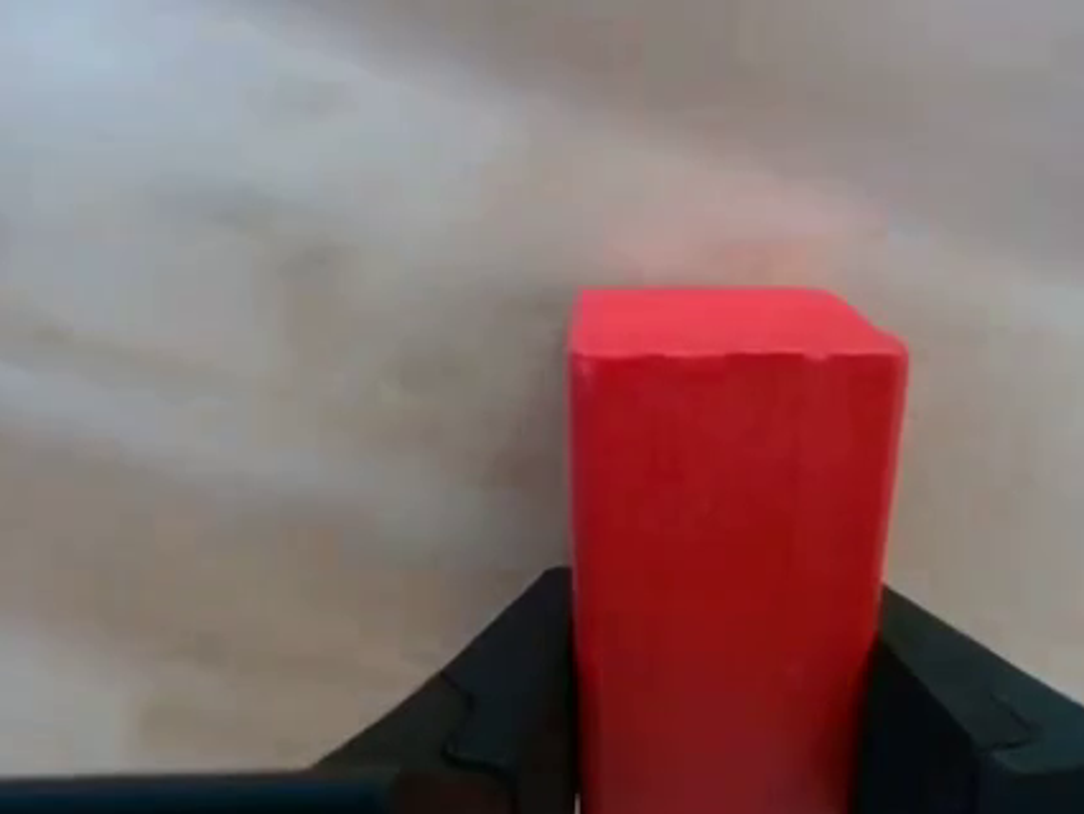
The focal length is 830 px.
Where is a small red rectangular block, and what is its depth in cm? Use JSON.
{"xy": [736, 382], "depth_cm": 7.2}
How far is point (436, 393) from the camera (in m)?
0.107
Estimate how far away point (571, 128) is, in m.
0.094
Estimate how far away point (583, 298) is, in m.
0.095
